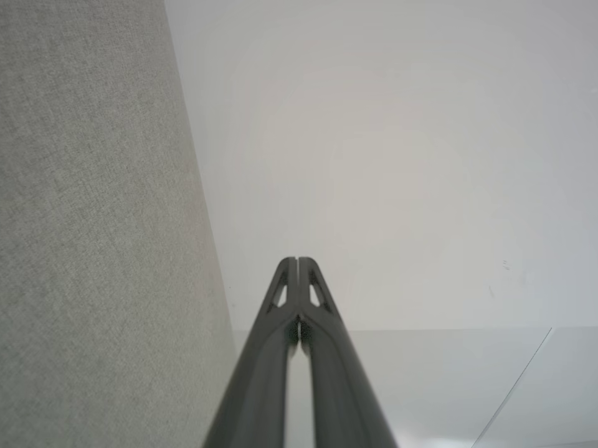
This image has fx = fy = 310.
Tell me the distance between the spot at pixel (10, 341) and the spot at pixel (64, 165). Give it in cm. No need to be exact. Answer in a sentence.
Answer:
The distance separating the spot at pixel (10, 341) and the spot at pixel (64, 165) is roughly 9 centimeters.
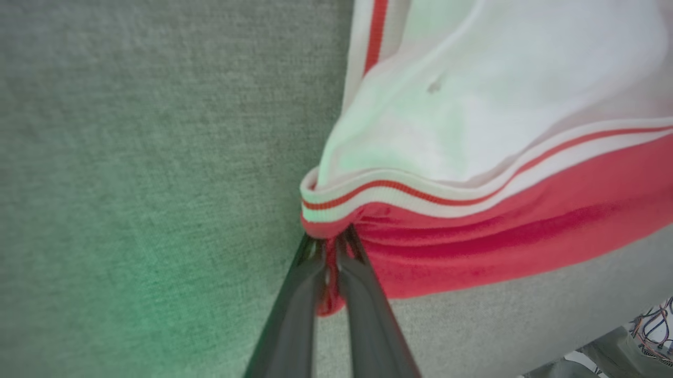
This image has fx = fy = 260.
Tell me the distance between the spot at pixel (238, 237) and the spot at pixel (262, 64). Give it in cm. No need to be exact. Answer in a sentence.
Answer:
The distance separating the spot at pixel (238, 237) and the spot at pixel (262, 64) is roughly 5 centimeters.
